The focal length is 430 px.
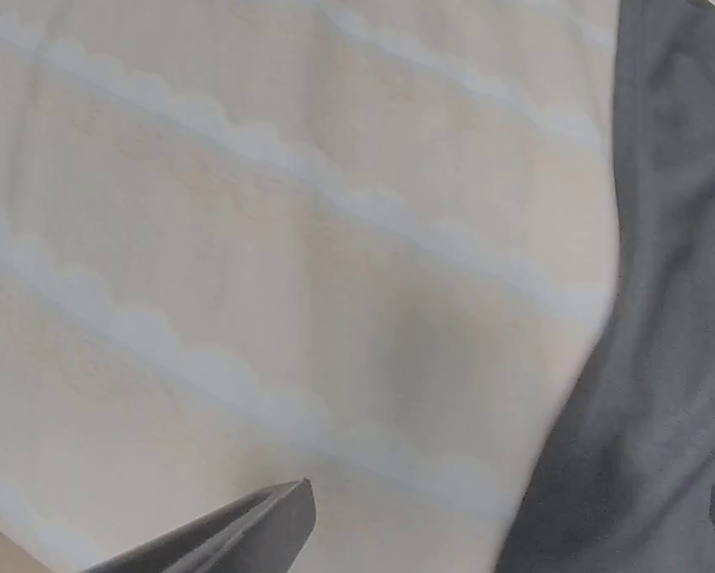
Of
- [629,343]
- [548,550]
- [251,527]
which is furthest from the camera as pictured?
[629,343]

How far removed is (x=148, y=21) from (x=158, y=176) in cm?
8.5

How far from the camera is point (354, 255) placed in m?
0.150

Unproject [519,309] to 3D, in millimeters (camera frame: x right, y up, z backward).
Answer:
(56, -8, -145)

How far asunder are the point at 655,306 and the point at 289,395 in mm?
138

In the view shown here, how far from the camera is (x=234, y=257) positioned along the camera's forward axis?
5.87 inches

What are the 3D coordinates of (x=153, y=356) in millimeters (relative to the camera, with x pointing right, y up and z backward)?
(-66, -22, -141)

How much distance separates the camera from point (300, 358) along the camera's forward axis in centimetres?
14.0

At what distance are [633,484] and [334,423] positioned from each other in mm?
105

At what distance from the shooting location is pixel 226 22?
7.04 inches

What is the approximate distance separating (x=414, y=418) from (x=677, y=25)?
0.868ft

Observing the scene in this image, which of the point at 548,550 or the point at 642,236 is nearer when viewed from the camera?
the point at 548,550

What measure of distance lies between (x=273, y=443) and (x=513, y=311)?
90mm

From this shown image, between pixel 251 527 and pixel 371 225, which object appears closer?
pixel 251 527

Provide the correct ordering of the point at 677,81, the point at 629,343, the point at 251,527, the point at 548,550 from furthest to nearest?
the point at 677,81, the point at 629,343, the point at 548,550, the point at 251,527

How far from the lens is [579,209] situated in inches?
6.14

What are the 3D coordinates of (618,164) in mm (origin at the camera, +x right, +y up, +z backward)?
(111, 55, -161)

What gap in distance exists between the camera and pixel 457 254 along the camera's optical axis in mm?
151

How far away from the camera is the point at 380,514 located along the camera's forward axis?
0.127m

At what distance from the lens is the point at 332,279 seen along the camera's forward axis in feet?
0.484

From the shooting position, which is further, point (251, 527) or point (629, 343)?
point (629, 343)

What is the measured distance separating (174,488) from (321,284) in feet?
0.260

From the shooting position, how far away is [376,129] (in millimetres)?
165
